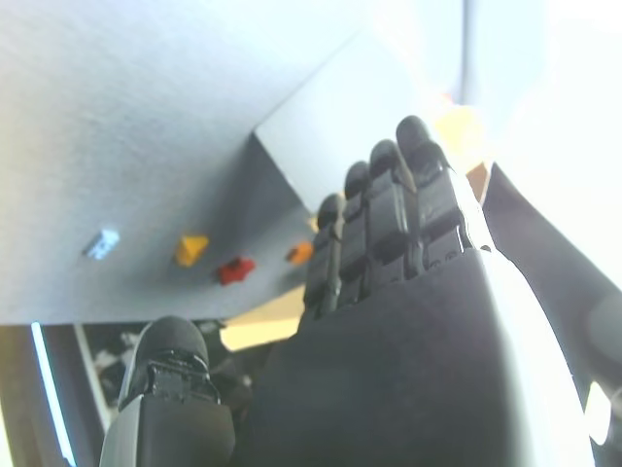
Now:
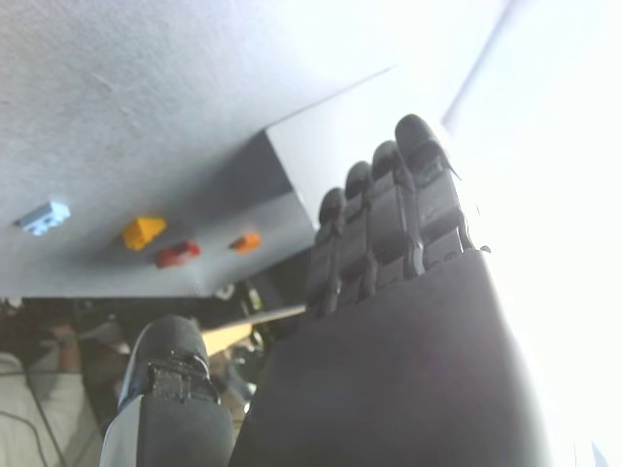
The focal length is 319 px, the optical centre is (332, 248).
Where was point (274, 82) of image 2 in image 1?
[237, 81]
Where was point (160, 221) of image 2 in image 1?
[203, 238]
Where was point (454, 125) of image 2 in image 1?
[474, 78]
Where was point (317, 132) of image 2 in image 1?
[296, 118]
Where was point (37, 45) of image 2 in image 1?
[32, 99]
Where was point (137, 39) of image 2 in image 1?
[100, 75]
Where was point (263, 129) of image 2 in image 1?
[253, 130]
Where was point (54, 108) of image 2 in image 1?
[67, 147]
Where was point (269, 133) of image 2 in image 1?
[258, 134]
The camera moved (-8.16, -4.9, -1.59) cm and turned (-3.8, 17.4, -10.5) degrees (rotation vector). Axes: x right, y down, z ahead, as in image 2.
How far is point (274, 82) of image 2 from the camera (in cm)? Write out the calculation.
Match in image 1: (237, 81)
Lens distortion: small
Without the rotation = (237, 81) rotated by (3.8, -17.4, 10.5) degrees = (154, -1)
Shift in x = 154 - 274 = -120 px
Pixels from centre = 154 - 332 = -178 px
Depth = (focal length * move right - pixels from centre * move ahead) / shift = (319 * (-8.16) - (-178) * (-1.59)) / (-120) = (-2603.04 - 283.02) / (-120) = -2886.06 / (-120) = 24.1 cm
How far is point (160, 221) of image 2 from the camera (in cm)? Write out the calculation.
Match in image 1: (203, 238)
Lens distortion: small
Without the rotation = (203, 238) rotated by (3.8, -17.4, 10.5) degrees = (76, 174)
Shift in x = 76 - 160 = -84 px
Pixels from centre = 76 - 332 = -256 px
Depth = (focal length * move right - pixels from centre * move ahead) / shift = (319 * (-8.16) - (-256) * (-1.59)) / (-84) = (-2603.04 - 407.04) / (-84) = -3010.08 / (-84) = 35.8 cm
